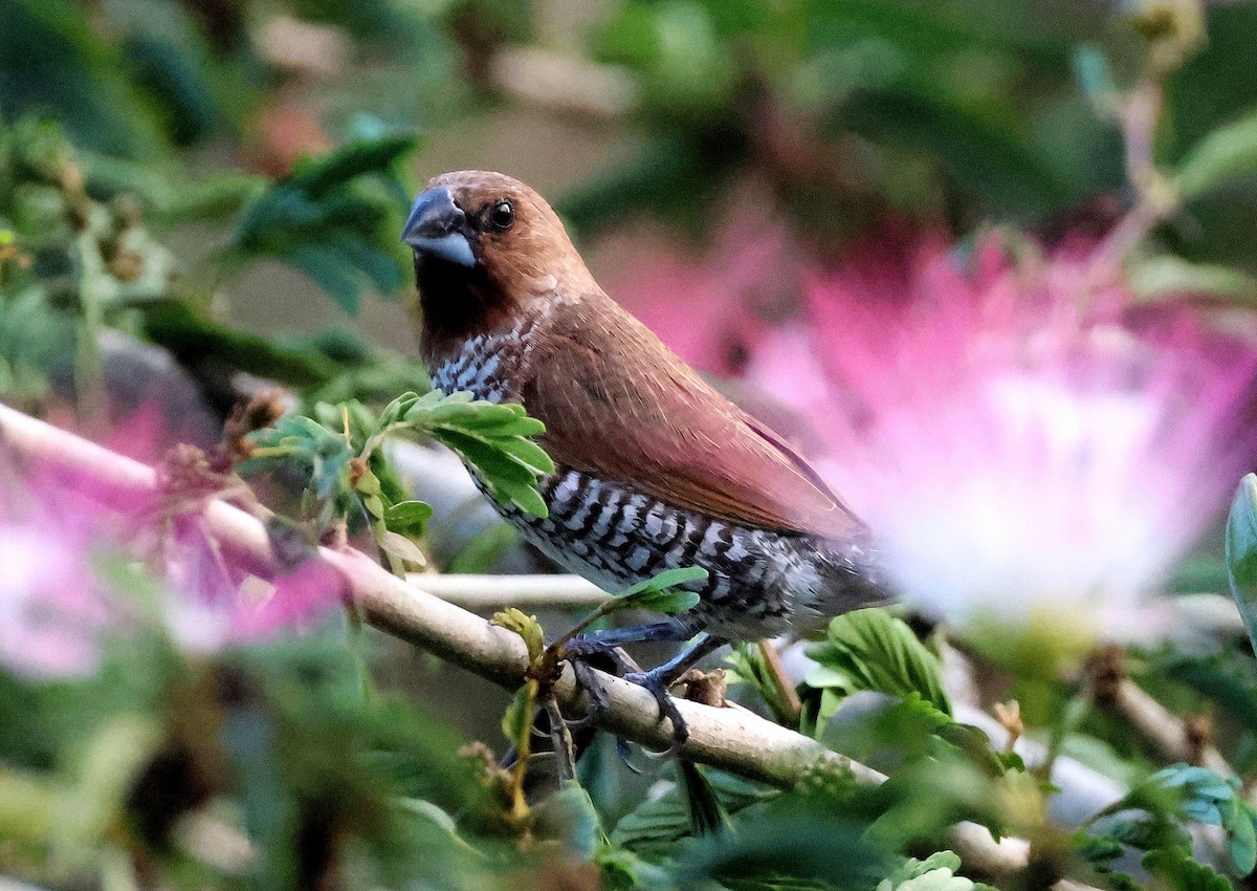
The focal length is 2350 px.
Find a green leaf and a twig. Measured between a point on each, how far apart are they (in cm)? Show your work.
Green leaf: pixel (334, 220), depth ≈ 40.9 cm
Twig: pixel (511, 590), depth ≈ 35.7 cm
Gap in the image plane ≈ 7.0 cm
Depth gap = 40.9 − 35.7 = 5.2 cm
Total distance = √(gap in the image plane² + depth gap²) = √(7.0² + 5.2²) = 8.7 cm
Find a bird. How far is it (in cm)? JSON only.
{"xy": [623, 437], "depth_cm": 35.0}
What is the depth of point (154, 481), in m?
0.28
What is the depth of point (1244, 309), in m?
0.52
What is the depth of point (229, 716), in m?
0.25
